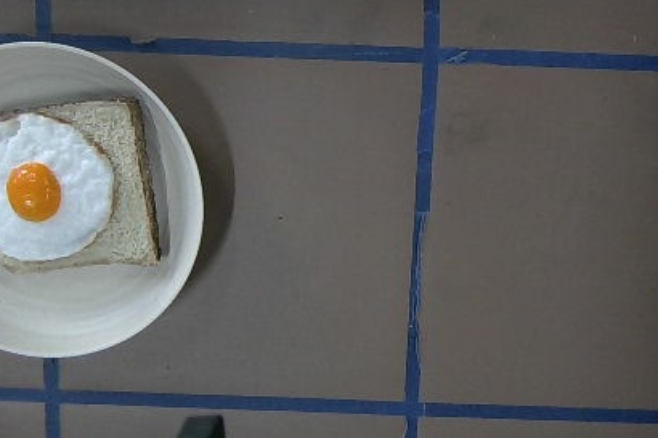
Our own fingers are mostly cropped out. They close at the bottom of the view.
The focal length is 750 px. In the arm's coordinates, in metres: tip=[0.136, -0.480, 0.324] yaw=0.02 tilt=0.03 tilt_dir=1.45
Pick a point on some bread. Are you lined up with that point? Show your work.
Bread: pixel (113, 121)
Going straight down, the gripper lands at: (411, 208)
Error right in the picture: about -0.183 m
Error up in the picture: about 0.062 m
Picture right, in the arm's axes = (cos(yaw), sin(yaw)) = (cos(0.02), sin(0.02)) = (1.000, 0.020)
Picture up, in the arm's axes = (-sin(yaw), cos(yaw)) = (-0.020, 1.000)
Move = error right * picture right + error up * picture up = -0.183 * (1.000, 0.020) + 0.062 * (-0.020, 1.000) = (-0.184, 0.058) m
Target = tip + move = (0.136, -0.480) + (-0.184, 0.058) = (-0.048, -0.422) m
Distance to move = sqrt((-0.184)^2 + 0.058^2) = 0.193 m
Lined up (within 0.02 m)? 0.193 >= 0.02, so no
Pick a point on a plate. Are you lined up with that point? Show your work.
Plate: pixel (74, 312)
Going straight down, the gripper lands at: (411, 208)
Error right in the picture: about -0.222 m
Error up in the picture: about -0.064 m
Picture right, in the arm's axes = (cos(yaw), sin(yaw)) = (cos(0.02), sin(0.02)) = (1.000, 0.020)
Picture up, in the arm's axes = (-sin(yaw), cos(yaw)) = (-0.020, 1.000)
Move = error right * picture right + error up * picture up = -0.222 * (1.000, 0.020) + (-0.064) * (-0.020, 1.000) = (-0.221, -0.068) m
Target = tip + move = (0.136, -0.480) + (-0.221, -0.068) = (-0.085, -0.548) m
Distance to move = sqrt((-0.221)^2 + (-0.068)^2) = 0.231 m
Lined up (within 0.02 m)? 0.231 >= 0.02, so no
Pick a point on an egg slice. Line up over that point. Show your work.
Egg slice: pixel (39, 180)
Going straight down, the gripper lands at: (411, 208)
Error right in the picture: about -0.227 m
Error up in the picture: about 0.027 m
Picture right, in the arm's axes = (cos(yaw), sin(yaw)) = (cos(0.02), sin(0.02)) = (1.000, 0.020)
Picture up, in the arm's axes = (-sin(yaw), cos(yaw)) = (-0.020, 1.000)
Move = error right * picture right + error up * picture up = -0.227 * (1.000, 0.020) + 0.027 * (-0.020, 1.000) = (-0.228, 0.022) m
Target = tip + move = (0.136, -0.480) + (-0.228, 0.022) = (-0.092, -0.458) m
Distance to move = sqrt((-0.228)^2 + 0.022^2) = 0.229 m
Lined up before the move (within 0.02 m)? 0.229 >= 0.02, so no
